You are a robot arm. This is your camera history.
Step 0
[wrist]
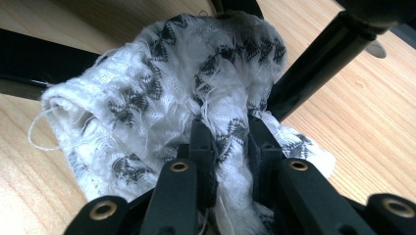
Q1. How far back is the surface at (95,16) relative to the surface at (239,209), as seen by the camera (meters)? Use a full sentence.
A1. Relative to the surface at (239,209), the surface at (95,16) is further back by 0.066 m.

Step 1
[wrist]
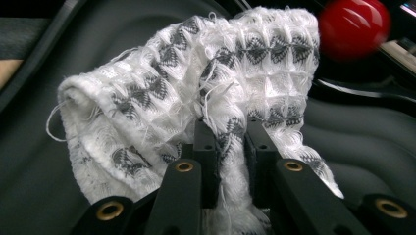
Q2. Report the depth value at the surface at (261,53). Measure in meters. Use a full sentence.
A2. The camera is separated from the surface at (261,53) by 0.105 m.

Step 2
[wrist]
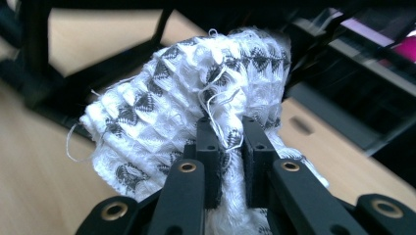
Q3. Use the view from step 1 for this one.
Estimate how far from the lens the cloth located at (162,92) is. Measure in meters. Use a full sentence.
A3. The cloth located at (162,92) has a depth from the camera of 0.108 m.

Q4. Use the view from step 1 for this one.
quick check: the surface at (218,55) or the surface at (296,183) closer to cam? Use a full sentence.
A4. Looking at the surface at (218,55) and the surface at (296,183), the camera sits closer to the surface at (296,183).

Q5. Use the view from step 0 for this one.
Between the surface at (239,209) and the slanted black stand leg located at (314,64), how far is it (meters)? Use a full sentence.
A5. Going straight from the slanted black stand leg located at (314,64) to the surface at (239,209) covers 0.072 m.

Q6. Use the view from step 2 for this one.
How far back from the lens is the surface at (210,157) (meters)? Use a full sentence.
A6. The camera is separated from the surface at (210,157) by 0.075 m.

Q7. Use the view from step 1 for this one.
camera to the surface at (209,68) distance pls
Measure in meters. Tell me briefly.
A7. The depth of the surface at (209,68) is 0.098 m.

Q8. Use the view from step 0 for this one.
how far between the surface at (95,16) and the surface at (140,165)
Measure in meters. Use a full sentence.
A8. Taking depth into account, the surface at (95,16) and the surface at (140,165) are 0.117 m apart.

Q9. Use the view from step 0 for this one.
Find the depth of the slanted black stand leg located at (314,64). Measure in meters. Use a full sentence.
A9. The distance between the lens and the slanted black stand leg located at (314,64) is 0.098 m.

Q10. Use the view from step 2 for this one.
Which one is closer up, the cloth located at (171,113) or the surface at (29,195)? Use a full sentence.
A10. The nearer to the camera, of the cloth located at (171,113) and the surface at (29,195), is the cloth located at (171,113).

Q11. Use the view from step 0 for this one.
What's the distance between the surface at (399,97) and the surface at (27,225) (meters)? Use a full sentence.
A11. The surface at (399,97) and the surface at (27,225) are 0.299 m apart.

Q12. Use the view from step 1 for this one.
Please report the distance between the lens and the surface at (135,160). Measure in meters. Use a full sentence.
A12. From where the picture was taken, the surface at (135,160) is about 0.105 m away.

